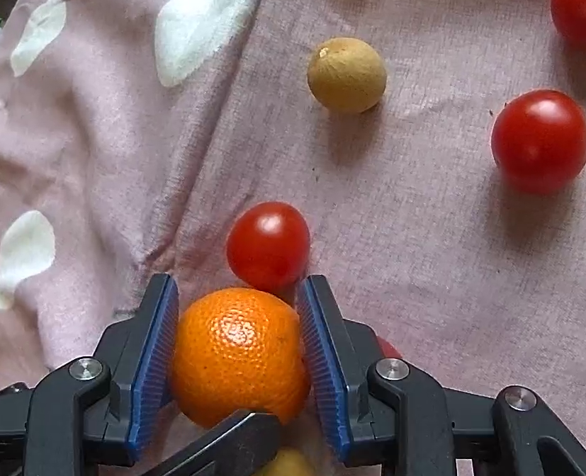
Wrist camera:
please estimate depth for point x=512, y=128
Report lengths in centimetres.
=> 10.5 cm or so.
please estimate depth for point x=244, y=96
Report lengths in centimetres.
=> 15.0 cm or so.
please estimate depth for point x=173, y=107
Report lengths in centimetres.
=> 15.4 cm or so.
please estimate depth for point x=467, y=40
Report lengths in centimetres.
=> 13.3 cm or so.
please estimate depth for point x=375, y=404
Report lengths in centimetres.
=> 8.0 cm or so.
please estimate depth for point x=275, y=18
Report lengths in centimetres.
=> 14.9 cm or so.
